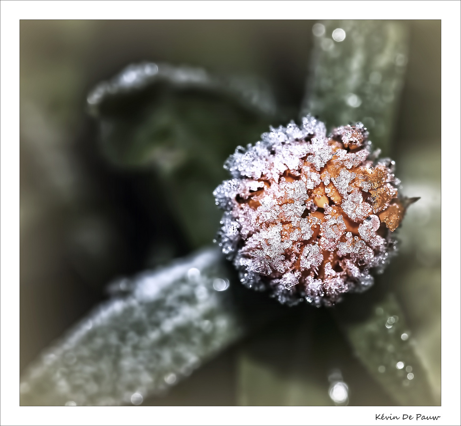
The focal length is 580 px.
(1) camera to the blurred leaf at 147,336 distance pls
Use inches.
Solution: Somewhere near 1.6 in.
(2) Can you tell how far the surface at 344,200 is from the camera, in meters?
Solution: 0.033 m or so.
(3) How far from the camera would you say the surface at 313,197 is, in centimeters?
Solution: About 3.3 cm.
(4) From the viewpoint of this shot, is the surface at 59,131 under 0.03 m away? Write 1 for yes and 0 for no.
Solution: 0
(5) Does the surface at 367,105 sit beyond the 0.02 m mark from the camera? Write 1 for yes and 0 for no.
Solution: 1
